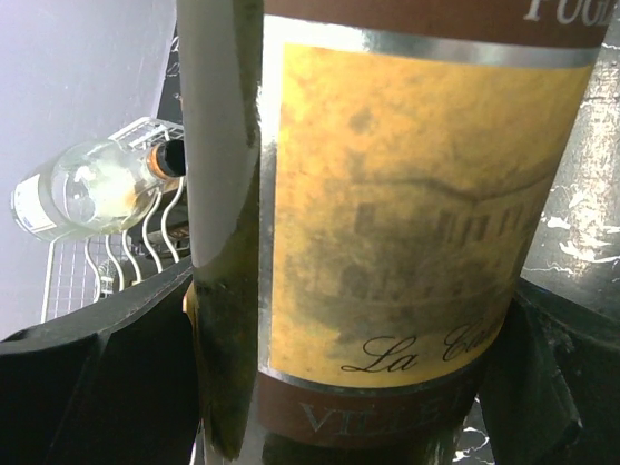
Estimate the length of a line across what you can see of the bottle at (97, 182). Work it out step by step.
Real span ≈ 8.9 cm
Endpoints: (91, 141), (106, 232)
Span in pixels = √((106 − 91)² + (232 − 141)²) = 92 px
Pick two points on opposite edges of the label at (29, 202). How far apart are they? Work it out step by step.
Real span ≈ 5.1 cm
Endpoints: (23, 181), (39, 232)
Span in pixels = √((39 − 23)² + (232 − 181)²) = 53 px
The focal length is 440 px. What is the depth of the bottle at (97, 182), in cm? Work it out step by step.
Distance = focal length × real span ÷ span in pixels = 440 × 8.9 ÷ 92 = 42.6 cm
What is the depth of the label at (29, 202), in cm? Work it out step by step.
Distance = focal length × real span ÷ span in pixels = 440 × 5.1 ÷ 53 = 42.3 cm
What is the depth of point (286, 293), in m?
0.068
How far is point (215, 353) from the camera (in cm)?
8.9
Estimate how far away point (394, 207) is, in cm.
5.8
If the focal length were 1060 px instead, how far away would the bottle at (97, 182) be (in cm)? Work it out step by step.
Distance = focal length × real span ÷ span in pixels = 1060 × 8.9 ÷ 92 = 102.5 cm
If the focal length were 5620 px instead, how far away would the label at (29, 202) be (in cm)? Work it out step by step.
Distance = focal length × real span ÷ span in pixels = 5620 × 5.1 ÷ 53 = 540.8 cm
